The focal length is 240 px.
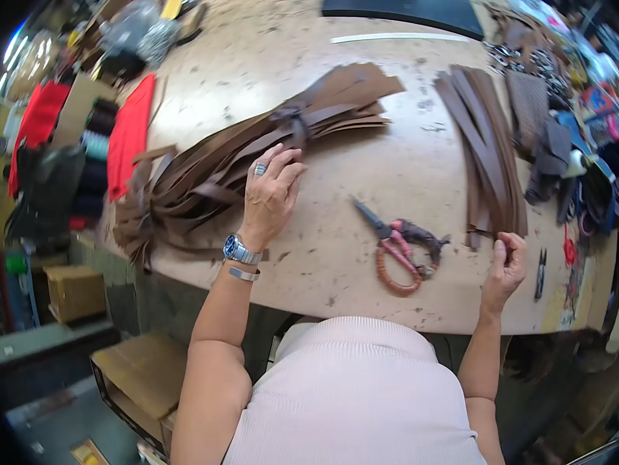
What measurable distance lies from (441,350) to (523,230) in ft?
0.98

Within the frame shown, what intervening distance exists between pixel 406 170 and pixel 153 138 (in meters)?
0.59

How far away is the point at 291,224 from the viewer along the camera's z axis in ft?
1.31

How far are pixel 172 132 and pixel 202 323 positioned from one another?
17.13 inches

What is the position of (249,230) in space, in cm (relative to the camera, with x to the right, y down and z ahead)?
(-7.8, -0.2, 30.2)

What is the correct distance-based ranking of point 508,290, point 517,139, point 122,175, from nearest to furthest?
point 508,290 < point 517,139 < point 122,175

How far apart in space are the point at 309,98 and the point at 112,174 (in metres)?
0.56

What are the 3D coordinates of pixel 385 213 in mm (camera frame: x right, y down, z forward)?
(122, -31, 369)

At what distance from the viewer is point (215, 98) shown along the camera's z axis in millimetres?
432

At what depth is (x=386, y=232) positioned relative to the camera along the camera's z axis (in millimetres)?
361

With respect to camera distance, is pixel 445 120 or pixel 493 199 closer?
pixel 493 199

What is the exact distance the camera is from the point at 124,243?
458 mm

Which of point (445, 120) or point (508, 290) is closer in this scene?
point (508, 290)

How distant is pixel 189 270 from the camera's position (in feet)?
1.42

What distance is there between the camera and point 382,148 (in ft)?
1.21

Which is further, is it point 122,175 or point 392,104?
point 122,175

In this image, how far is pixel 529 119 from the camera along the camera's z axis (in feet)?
0.88

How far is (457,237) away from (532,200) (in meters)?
0.19

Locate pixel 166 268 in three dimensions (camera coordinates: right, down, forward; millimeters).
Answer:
(-313, 76, 448)

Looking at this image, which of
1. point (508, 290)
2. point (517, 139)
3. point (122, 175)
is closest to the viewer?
point (508, 290)

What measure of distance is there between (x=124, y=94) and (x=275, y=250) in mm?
816

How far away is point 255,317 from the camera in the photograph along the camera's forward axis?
3.661 feet

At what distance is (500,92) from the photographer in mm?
298
